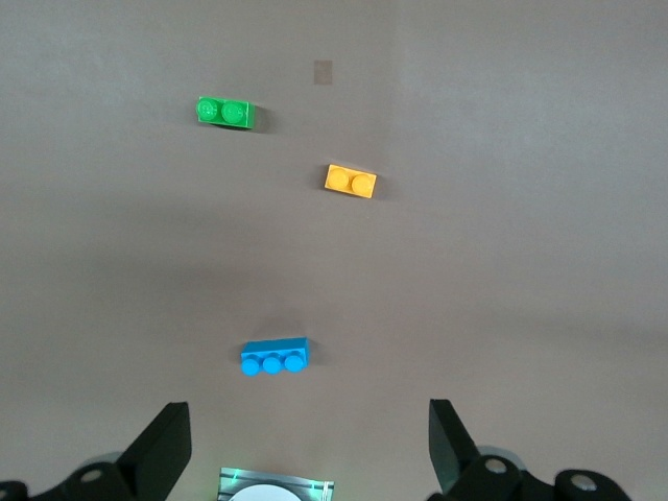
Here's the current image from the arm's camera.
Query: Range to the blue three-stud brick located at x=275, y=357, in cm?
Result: It's about 58.7 centimetres away.
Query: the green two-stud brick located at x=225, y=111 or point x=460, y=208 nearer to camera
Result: The green two-stud brick located at x=225, y=111 is in front.
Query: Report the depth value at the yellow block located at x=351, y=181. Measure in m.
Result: It's 0.529 metres away.
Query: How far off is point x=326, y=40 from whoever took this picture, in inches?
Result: Roughly 20.5 inches from the viewpoint.
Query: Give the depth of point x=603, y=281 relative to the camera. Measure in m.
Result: Approximately 0.593 metres.
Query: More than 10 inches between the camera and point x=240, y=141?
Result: yes
